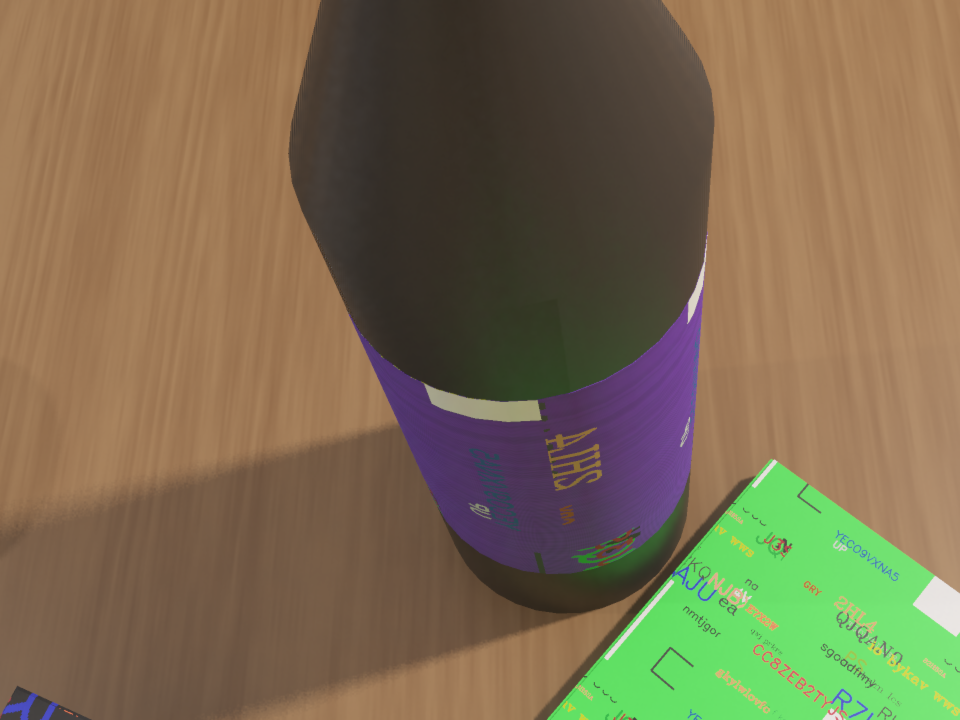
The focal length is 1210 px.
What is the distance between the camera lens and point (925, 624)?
0.336 metres

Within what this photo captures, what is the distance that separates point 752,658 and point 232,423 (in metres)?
0.183

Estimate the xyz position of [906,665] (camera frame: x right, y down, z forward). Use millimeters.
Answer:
(117, 84, 332)

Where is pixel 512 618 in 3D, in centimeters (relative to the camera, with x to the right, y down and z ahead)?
(1.0, 7.8, 36.4)

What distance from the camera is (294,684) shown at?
1.193 feet

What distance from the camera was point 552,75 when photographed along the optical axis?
175 mm

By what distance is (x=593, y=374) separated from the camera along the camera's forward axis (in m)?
0.226

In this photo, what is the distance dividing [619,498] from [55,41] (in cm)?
33.7

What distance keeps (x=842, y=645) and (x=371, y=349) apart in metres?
0.174

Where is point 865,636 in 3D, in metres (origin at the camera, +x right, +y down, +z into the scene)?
(0.107, 0.077, 0.337)

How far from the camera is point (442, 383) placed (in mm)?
230

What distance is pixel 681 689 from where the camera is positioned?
337mm

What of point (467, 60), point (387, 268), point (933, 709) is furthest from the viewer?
point (933, 709)

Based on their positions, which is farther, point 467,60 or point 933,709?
point 933,709

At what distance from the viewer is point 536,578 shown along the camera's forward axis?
0.334 m

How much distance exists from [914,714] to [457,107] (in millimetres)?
233

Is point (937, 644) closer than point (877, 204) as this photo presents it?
Yes

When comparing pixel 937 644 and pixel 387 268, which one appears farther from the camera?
pixel 937 644

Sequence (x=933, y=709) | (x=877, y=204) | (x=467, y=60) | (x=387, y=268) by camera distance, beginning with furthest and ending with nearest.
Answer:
(x=877, y=204)
(x=933, y=709)
(x=387, y=268)
(x=467, y=60)

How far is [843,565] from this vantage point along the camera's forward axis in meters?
0.347

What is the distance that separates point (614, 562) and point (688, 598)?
0.110 ft

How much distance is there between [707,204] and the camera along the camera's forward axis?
0.725 feet

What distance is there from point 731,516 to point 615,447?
11.0 cm
